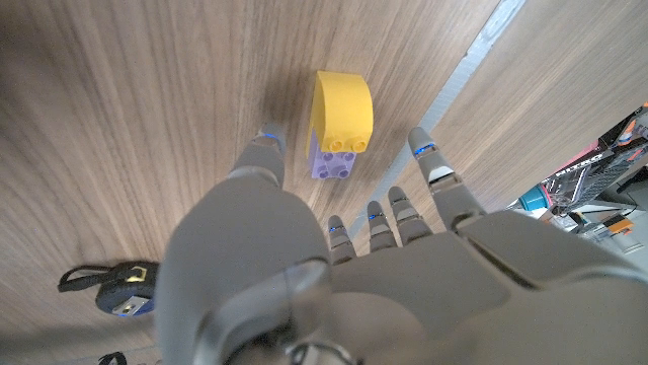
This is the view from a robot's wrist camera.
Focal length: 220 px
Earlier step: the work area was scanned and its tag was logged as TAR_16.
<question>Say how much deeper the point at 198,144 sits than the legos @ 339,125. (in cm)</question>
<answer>Around 2.9 cm.</answer>
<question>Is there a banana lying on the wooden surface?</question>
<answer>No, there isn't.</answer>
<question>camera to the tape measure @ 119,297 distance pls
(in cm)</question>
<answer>Around 23.2 cm.</answer>
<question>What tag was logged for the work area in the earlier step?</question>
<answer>The logged tag was TAR_16.</answer>
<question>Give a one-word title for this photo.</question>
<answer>Reaching</answer>
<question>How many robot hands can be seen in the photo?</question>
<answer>There is one robot hand.</answer>
